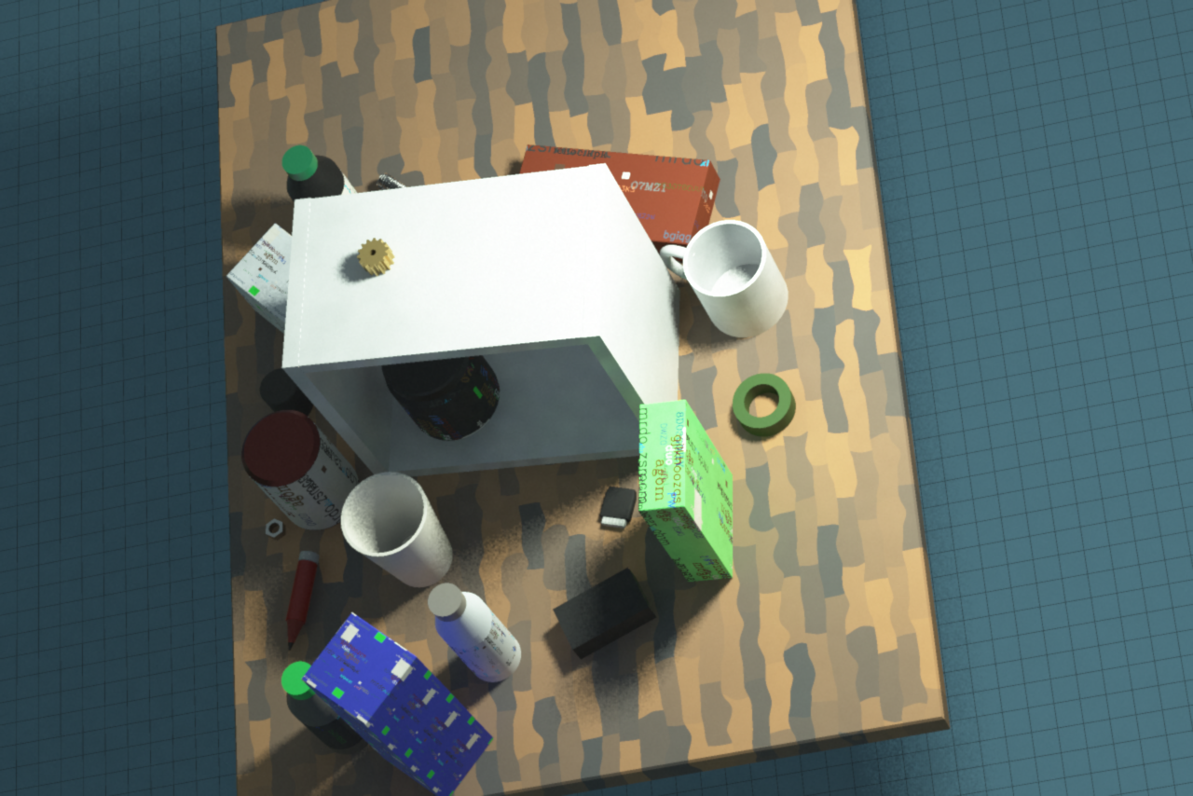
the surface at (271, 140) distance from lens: 3.23 m
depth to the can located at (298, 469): 2.93 m
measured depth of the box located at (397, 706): 2.73 m
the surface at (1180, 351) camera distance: 3.80 m
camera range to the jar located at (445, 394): 2.94 m
